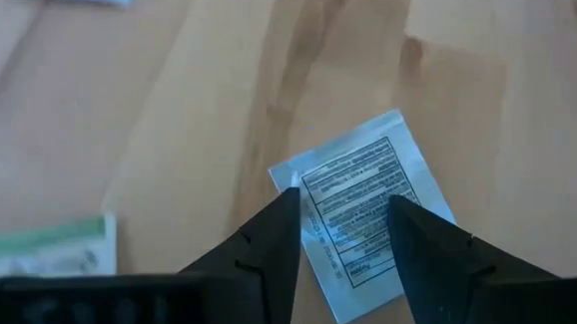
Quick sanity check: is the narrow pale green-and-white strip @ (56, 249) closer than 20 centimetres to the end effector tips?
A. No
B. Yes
B
